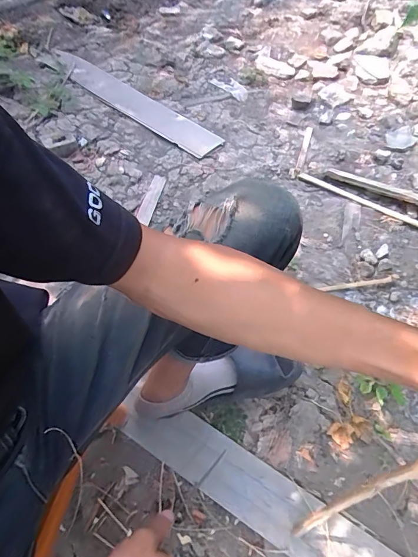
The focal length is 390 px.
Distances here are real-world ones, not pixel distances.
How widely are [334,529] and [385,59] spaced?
1.454m

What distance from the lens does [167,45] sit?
4.989 ft

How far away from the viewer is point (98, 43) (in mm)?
1549

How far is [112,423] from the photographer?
2.580 feet

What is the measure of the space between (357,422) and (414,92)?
110.7cm

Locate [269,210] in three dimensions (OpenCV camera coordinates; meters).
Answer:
(0.071, -0.080, 0.458)

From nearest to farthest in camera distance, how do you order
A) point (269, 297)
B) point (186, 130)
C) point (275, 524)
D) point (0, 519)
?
1. point (269, 297)
2. point (0, 519)
3. point (275, 524)
4. point (186, 130)

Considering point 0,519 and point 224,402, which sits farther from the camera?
point 224,402

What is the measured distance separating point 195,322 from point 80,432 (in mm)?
243

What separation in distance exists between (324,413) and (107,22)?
184.3 centimetres

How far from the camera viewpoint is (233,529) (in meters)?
0.710

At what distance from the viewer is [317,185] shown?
1.130 metres

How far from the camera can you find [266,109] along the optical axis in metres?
1.330

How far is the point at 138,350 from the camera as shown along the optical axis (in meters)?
0.481

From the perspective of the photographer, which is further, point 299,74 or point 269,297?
point 299,74

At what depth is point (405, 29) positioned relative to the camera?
1.387 metres

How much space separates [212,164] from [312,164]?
1.000ft

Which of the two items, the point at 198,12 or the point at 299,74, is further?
the point at 198,12

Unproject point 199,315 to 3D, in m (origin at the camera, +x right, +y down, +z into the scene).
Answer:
(-0.009, 0.034, 0.356)

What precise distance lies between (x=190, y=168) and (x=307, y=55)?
68.7cm

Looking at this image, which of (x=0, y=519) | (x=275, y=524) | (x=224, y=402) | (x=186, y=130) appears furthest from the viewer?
(x=186, y=130)

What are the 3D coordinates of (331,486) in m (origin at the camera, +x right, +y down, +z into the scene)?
(0.236, 0.401, 0.751)

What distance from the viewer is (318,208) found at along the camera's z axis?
110.2 cm
